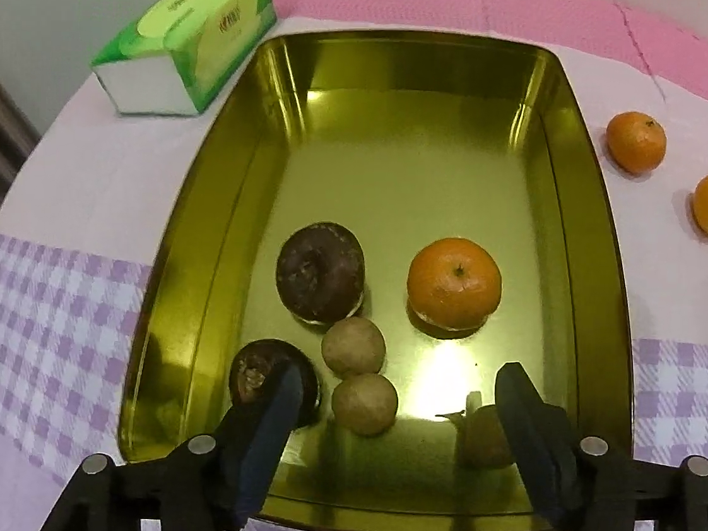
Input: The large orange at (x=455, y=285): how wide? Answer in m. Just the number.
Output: 0.037
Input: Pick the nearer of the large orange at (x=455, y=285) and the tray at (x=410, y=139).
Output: large orange
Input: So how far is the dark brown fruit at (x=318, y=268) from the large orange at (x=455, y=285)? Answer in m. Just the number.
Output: 0.053
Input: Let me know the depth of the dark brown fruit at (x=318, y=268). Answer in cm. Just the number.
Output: 14.9
